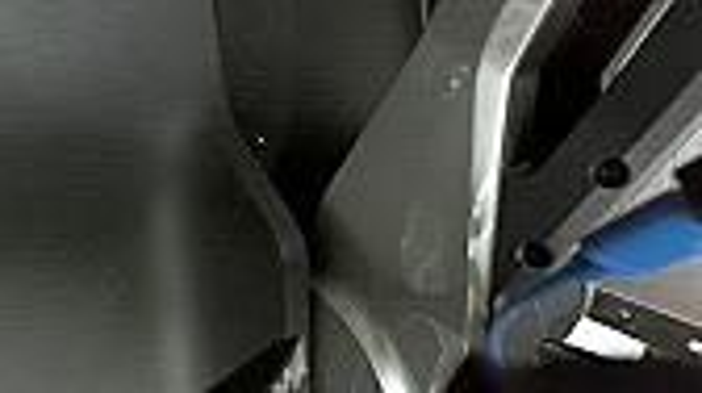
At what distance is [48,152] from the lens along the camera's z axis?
0.12 metres

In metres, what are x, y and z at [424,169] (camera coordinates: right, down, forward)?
(0.025, -0.012, 0.121)

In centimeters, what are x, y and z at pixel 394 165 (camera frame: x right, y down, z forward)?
(1.7, -1.4, 12.7)

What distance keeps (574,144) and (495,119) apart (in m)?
0.02

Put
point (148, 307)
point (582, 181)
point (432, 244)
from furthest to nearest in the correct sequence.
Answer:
point (148, 307) → point (432, 244) → point (582, 181)

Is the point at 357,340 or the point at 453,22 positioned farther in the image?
the point at 357,340

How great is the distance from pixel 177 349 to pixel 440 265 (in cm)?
11.3

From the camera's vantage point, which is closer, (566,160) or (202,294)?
(566,160)

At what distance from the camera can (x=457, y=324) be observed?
0.392 feet

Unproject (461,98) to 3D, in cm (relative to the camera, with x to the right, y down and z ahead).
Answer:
(3.5, -3.3, 11.3)

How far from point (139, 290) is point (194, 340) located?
31 millimetres

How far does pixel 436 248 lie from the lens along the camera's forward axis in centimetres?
12.1

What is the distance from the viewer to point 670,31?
0.273 ft

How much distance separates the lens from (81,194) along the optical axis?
0.414ft

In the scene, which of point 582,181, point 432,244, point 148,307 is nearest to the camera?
point 582,181

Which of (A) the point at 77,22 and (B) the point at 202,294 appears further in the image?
(B) the point at 202,294

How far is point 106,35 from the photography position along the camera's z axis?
0.12 metres

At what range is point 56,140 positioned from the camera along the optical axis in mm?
119

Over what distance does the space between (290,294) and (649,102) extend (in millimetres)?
120

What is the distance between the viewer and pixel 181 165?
5.63 inches

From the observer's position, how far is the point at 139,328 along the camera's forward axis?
0.476ft

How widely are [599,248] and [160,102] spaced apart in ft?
0.47

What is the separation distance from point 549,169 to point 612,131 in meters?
0.02
